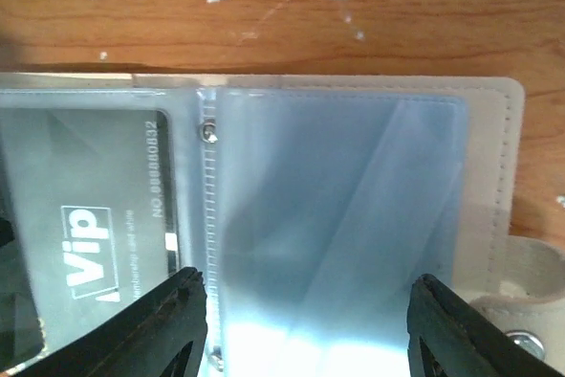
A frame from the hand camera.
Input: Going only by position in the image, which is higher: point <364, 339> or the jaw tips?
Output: The jaw tips.
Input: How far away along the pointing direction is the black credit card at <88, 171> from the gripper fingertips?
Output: ~2.0 centimeters.
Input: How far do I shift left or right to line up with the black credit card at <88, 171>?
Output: Left by 6.3 centimeters.
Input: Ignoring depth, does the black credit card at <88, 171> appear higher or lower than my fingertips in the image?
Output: Higher.
